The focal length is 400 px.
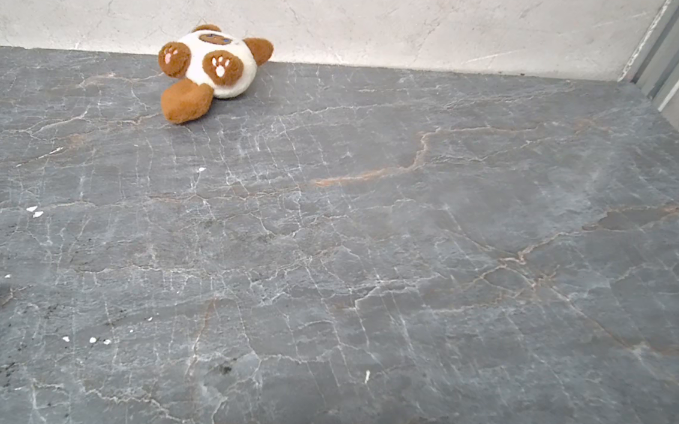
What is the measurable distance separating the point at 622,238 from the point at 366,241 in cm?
16.3

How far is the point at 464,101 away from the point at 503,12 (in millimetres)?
104

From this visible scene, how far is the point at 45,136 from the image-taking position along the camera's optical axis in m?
0.291

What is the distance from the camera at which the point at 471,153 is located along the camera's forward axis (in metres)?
0.324

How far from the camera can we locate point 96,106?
324mm

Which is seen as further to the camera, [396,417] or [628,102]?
[628,102]

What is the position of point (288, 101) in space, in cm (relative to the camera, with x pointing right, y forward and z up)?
(-4.6, 35.5, 8.8)

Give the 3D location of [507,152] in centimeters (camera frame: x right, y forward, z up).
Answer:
(12.6, 32.8, 4.1)

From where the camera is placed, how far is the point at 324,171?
29.2cm

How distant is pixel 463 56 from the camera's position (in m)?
0.438

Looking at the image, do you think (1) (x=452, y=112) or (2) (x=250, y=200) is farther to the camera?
(1) (x=452, y=112)

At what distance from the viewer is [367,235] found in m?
0.252

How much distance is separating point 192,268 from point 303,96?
0.641 feet

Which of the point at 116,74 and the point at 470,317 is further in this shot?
the point at 116,74

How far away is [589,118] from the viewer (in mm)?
377

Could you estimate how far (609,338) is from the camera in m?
0.218

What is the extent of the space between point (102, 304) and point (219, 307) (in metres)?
0.062

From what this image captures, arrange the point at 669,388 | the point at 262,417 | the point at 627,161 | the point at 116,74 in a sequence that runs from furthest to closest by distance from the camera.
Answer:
1. the point at 116,74
2. the point at 627,161
3. the point at 669,388
4. the point at 262,417

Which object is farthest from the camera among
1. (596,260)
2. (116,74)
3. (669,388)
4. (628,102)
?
(628,102)

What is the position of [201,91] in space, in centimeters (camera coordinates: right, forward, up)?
(-11.0, 31.6, 8.7)

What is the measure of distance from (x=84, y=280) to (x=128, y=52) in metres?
0.267

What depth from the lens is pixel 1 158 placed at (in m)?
0.270

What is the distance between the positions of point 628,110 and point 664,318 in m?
0.225
